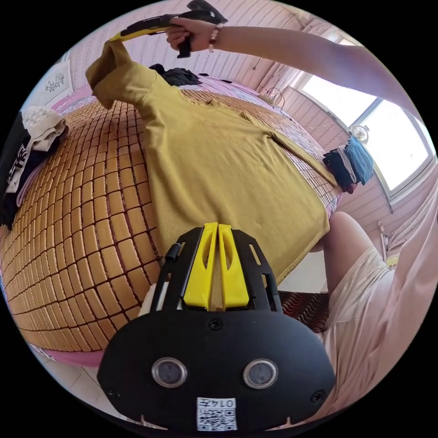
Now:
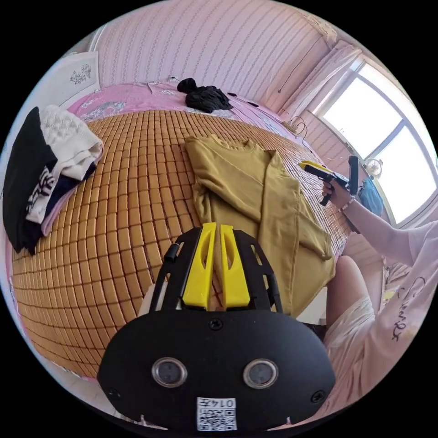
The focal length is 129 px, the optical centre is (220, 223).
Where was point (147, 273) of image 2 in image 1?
[79, 212]
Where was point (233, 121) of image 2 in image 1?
[199, 91]
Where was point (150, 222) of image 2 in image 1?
[92, 167]
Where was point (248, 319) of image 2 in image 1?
on the gripper
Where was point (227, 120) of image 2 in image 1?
[192, 91]
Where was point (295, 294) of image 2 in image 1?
[276, 240]
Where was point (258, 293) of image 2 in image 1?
on the gripper
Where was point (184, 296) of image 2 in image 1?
on the gripper
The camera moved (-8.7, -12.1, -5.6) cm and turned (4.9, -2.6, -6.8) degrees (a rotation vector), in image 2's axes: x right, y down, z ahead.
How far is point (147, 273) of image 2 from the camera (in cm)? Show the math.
Match in image 1: (79, 212)
Lens distortion: too large to triangulate
Depth by eye ≈ 19.6 cm
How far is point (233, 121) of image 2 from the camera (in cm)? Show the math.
Match in image 1: (199, 91)
Lens distortion: too large to triangulate
Depth by eye ≈ 63.2 cm
